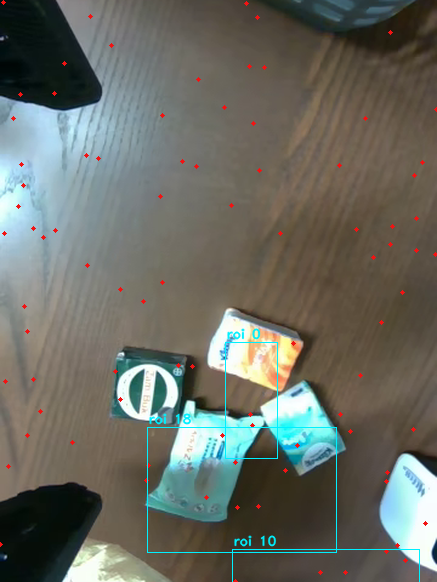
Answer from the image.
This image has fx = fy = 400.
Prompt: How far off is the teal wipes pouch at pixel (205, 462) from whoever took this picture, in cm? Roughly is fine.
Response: 37

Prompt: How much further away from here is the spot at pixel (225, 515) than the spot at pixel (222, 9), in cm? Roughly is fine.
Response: 7

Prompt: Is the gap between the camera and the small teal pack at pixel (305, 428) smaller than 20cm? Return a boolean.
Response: false

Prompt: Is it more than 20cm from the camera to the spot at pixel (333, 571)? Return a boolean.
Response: true

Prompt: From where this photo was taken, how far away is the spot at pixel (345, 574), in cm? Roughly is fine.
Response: 44

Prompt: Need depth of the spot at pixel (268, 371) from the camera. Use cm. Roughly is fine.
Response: 36

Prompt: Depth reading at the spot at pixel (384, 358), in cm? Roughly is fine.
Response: 39

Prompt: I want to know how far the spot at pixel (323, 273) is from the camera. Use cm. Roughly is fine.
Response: 37

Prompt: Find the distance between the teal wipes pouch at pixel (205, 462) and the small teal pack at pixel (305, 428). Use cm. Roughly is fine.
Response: 10

